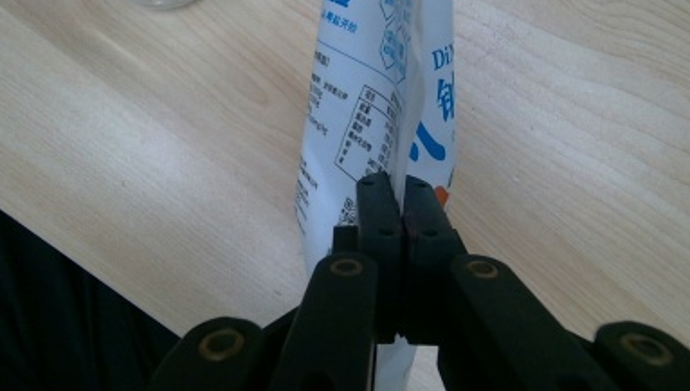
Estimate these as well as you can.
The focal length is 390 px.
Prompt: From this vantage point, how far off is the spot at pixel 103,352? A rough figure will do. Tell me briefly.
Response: Looking through the camera, the spot at pixel 103,352 is about 29 centimeters away.

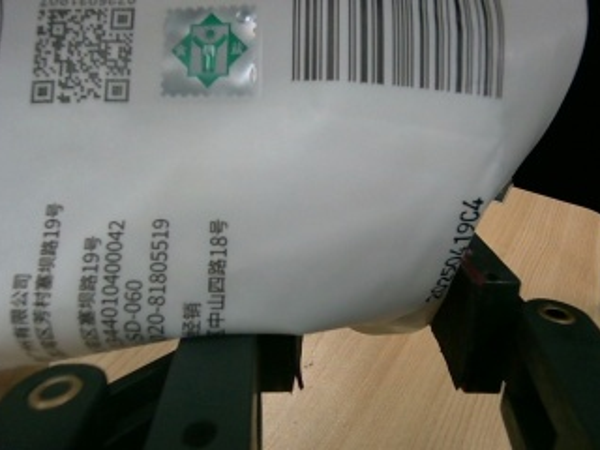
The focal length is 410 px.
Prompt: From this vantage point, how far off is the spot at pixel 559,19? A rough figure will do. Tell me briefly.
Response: Looking through the camera, the spot at pixel 559,19 is about 6 centimeters away.

